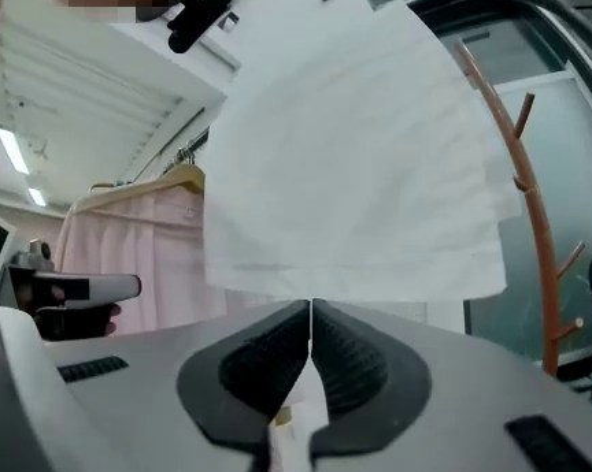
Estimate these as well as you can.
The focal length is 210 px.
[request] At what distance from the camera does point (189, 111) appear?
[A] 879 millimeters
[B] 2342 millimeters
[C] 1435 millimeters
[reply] C
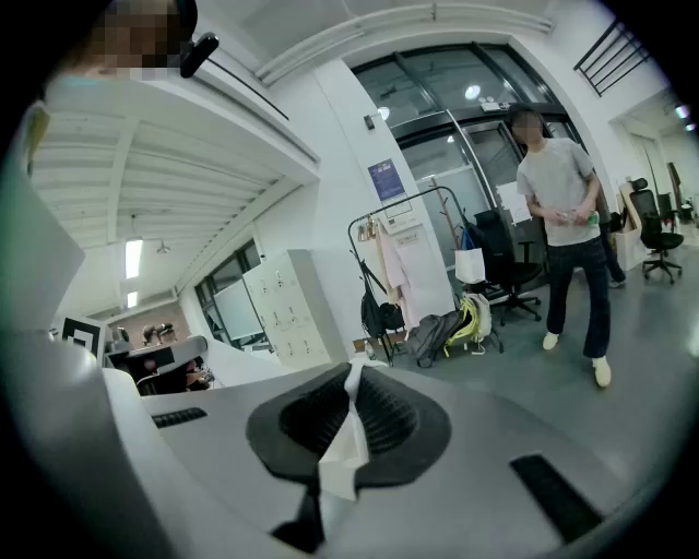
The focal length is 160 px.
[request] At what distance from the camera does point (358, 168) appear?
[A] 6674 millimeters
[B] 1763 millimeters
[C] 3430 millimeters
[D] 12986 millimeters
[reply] B
